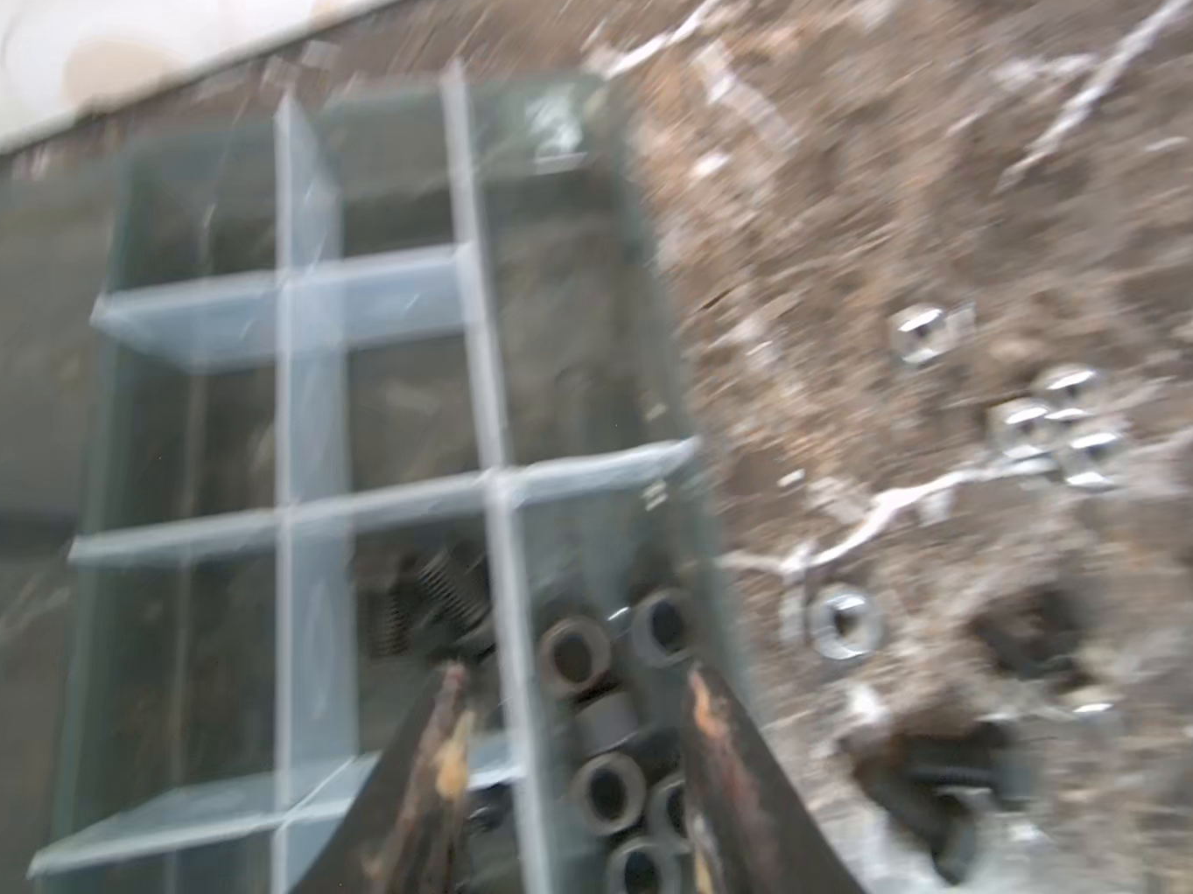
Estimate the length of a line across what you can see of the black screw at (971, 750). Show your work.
Real size: about 2.1 cm
Edge pixels: (960, 786), (980, 724)
Size in the image = sqrt((980 - 960)^2 + (786 - 724)^2) = 65 px
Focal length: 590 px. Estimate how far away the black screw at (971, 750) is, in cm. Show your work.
Depth = focal length * real size / size in the image = 590 * 2.1 / 65 = 19.1 cm
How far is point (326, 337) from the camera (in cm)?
22.6
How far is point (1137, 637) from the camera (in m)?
0.213
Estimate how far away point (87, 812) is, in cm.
16.6
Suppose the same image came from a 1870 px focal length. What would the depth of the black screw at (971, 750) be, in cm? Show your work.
Depth = focal length * real size / size in the image = 1870 * 2.1 / 65 = 60.4 cm
